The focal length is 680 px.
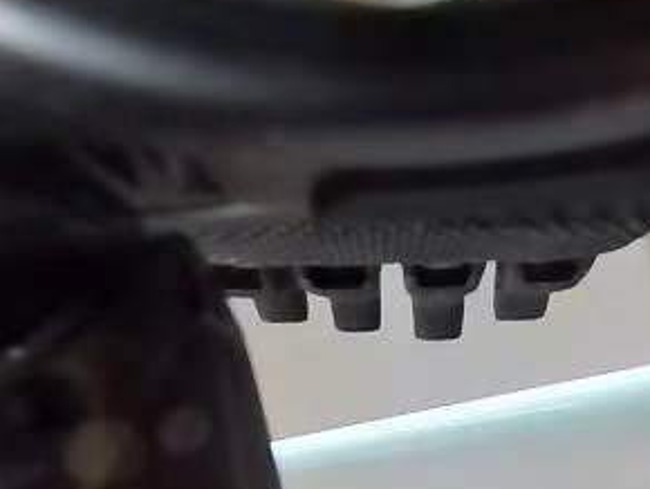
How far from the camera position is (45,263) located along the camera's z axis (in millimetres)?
52

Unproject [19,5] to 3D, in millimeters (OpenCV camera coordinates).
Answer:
(-22, -17, 53)

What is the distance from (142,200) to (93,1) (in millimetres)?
16

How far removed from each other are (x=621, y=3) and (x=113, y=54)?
38 mm

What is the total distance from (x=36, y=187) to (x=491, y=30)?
0.121 feet

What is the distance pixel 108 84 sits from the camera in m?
0.052

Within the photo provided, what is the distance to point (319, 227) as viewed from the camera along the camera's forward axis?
65 millimetres

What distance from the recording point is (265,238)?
0.220 feet

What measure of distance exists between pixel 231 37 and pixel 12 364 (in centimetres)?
3.1

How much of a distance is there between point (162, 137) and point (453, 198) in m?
0.024

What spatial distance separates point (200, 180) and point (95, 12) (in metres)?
0.015

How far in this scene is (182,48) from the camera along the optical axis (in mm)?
57

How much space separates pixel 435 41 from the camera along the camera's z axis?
5.8 cm

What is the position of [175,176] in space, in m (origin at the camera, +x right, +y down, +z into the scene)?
(-0.012, -0.005, 0.055)

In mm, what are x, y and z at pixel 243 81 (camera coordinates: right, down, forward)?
(-7, -13, 58)

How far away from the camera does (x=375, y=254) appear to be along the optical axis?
7.9cm

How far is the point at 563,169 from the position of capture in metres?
0.054

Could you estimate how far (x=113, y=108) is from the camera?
5.2 centimetres
